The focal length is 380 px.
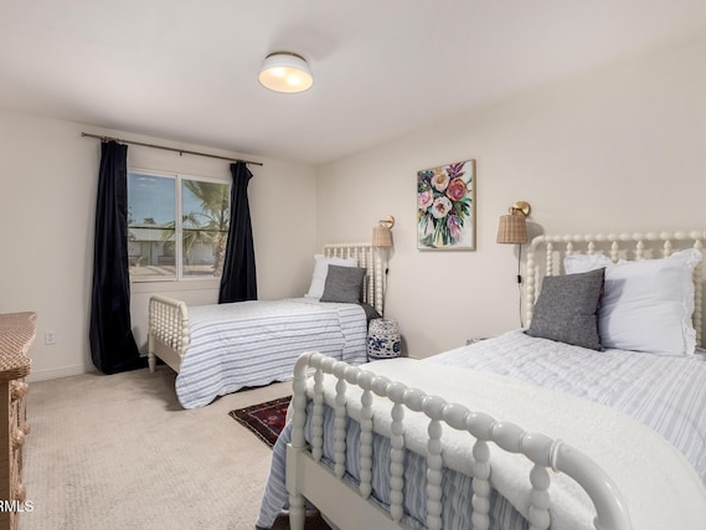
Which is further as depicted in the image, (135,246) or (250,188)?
(250,188)

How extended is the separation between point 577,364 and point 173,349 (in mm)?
2709

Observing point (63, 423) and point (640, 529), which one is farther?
point (63, 423)

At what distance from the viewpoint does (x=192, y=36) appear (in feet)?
6.71

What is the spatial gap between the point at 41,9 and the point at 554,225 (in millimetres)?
3180

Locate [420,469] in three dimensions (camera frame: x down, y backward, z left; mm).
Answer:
(551, -1029, -179)

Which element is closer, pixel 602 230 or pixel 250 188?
pixel 602 230

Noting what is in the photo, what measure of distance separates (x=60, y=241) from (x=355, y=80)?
2.90m

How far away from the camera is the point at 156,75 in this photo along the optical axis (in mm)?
2465

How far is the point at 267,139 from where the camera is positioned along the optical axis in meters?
3.85

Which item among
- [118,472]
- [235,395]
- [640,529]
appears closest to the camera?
[640,529]

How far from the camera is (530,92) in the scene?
2.78 m

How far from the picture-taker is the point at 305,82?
2.31 meters

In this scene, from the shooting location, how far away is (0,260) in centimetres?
303

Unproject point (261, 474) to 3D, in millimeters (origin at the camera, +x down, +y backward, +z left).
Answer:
(1053, -1899, 462)

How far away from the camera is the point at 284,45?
2.13 meters

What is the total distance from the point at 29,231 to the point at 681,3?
458 centimetres

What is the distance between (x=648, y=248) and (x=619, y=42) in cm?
116

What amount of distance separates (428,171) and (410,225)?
20.9 inches

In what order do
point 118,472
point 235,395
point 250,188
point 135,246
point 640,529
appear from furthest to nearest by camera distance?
point 250,188 → point 135,246 → point 235,395 → point 118,472 → point 640,529

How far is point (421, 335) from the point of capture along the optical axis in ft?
11.9

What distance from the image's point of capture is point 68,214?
3.34m

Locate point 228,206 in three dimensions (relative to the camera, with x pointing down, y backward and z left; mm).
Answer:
(-665, -4305, 1418)
